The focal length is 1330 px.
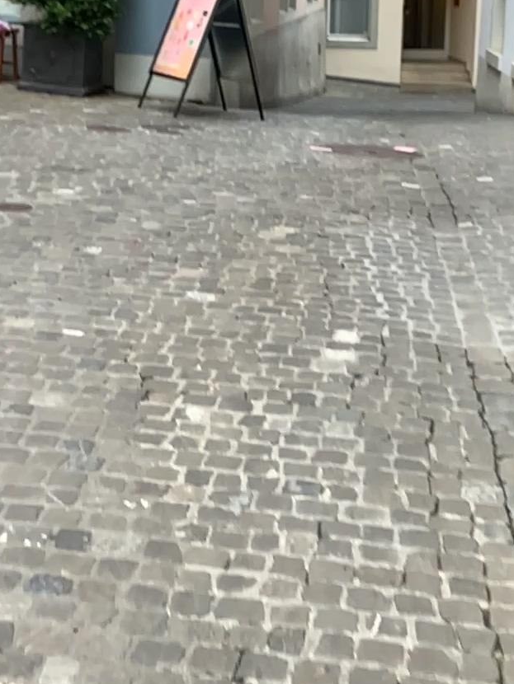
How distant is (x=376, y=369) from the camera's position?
14.2 feet

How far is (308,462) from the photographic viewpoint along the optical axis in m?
3.64

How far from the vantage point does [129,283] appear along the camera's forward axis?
4.98 m

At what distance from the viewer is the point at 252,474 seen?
3.54 m

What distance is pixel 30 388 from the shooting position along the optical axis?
394 cm

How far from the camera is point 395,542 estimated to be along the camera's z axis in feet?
10.6

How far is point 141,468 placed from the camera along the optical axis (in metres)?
3.51
